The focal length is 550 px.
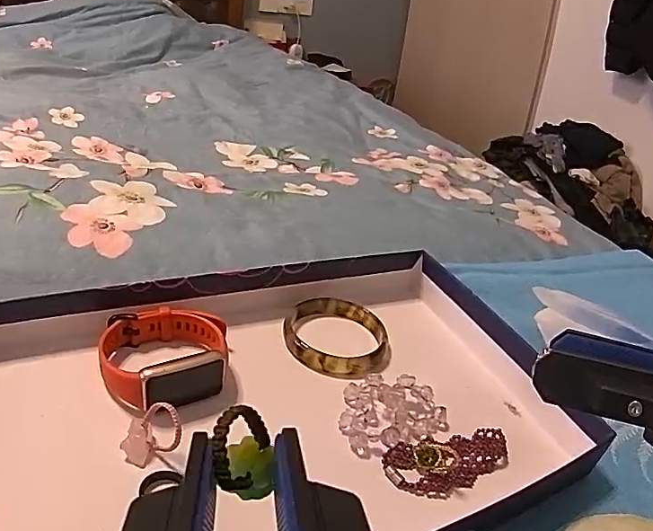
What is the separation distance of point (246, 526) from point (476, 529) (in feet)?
0.323

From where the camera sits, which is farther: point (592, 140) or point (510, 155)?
point (510, 155)

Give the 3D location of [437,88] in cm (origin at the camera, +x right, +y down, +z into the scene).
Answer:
(53.3, -82.0, 245.7)

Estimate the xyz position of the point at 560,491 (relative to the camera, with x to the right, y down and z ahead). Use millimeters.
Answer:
(126, 112, 252)

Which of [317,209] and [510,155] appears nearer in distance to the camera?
[317,209]

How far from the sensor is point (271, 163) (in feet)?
2.800

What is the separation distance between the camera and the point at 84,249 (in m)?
0.466

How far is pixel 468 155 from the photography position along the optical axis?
1060 mm

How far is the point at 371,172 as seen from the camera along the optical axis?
86.9 centimetres

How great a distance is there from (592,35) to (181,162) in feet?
5.265

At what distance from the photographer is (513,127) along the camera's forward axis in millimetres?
2084

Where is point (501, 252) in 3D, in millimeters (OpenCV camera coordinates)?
(225, -18, 685)

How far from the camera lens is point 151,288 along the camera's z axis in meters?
0.293

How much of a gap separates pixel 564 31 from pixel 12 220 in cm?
194.5

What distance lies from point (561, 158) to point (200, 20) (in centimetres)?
144.6

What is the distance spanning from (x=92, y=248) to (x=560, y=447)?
411 mm

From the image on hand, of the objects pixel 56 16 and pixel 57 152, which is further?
pixel 56 16

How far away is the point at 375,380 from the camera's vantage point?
0.943 feet

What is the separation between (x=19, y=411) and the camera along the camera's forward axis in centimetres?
22.9

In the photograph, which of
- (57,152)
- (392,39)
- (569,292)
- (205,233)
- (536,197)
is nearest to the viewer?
(569,292)

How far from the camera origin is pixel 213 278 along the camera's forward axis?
31.2 cm

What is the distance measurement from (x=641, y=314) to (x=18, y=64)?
1.281 m

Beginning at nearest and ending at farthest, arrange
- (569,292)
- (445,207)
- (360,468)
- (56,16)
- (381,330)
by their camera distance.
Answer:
(360,468)
(381,330)
(569,292)
(445,207)
(56,16)
